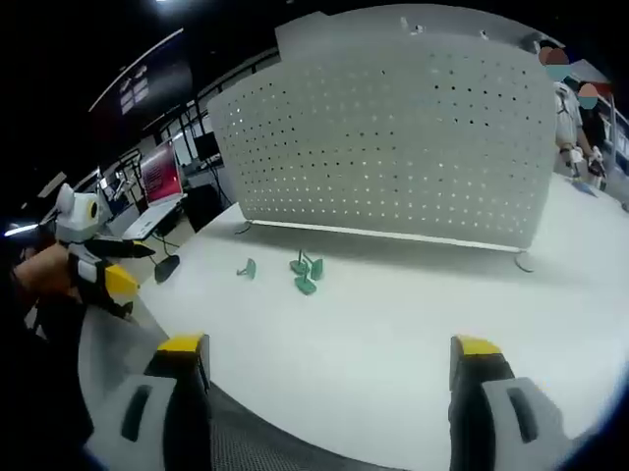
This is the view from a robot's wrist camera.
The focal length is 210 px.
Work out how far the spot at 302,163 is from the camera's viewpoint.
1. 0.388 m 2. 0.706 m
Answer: 1.
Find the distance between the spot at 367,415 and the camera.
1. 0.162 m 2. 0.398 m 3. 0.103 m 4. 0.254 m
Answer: 1.
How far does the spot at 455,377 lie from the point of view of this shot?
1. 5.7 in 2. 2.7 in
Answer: 2.
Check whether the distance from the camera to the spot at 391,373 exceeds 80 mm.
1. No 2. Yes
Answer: 2.
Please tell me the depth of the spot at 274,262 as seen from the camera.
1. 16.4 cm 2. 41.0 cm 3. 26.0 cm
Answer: 2.
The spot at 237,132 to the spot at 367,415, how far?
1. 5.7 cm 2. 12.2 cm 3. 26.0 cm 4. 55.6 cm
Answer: 4.
